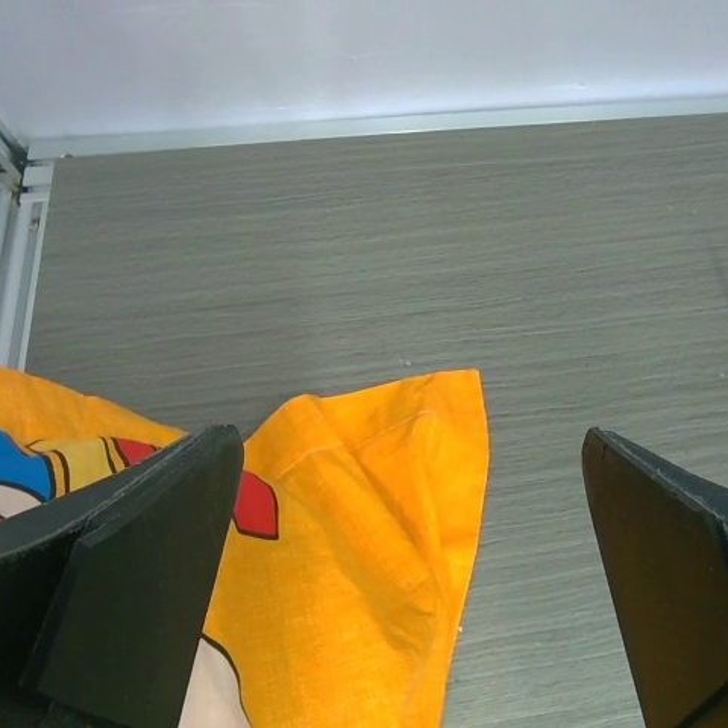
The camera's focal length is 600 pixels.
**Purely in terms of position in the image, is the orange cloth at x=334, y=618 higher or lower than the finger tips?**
lower

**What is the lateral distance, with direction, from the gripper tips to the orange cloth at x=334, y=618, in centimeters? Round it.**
4 left

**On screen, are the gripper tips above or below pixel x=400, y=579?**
above

